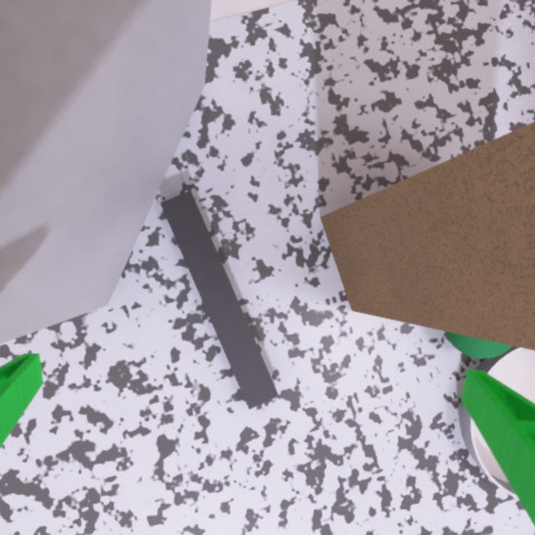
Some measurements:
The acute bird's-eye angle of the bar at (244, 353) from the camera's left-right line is 67°.
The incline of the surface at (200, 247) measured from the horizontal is 0°.
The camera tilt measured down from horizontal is 81°.
